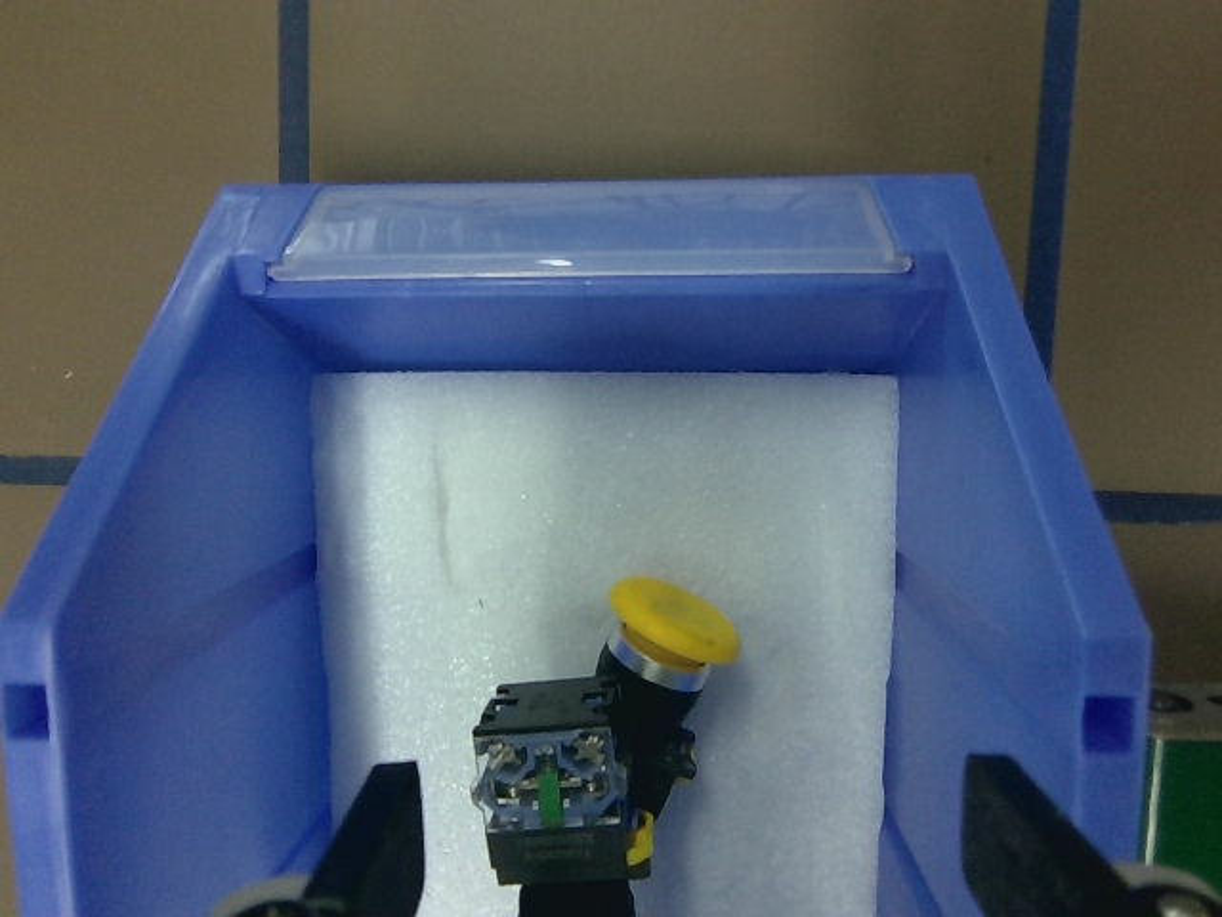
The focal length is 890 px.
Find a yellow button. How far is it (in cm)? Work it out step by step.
Pixel: (669, 619)
Edge pixels: (612, 598), (736, 654)
Span in pixels = sqrt((736 - 612)^2 + (654 - 598)^2) = 136 px
True span ≈ 3.5 cm
Distance = focal length * true span / span in pixels = 890 * 3.5 / 136 = 22.9 cm
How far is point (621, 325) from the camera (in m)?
0.232
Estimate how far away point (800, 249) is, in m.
0.214
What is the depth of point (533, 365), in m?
0.255
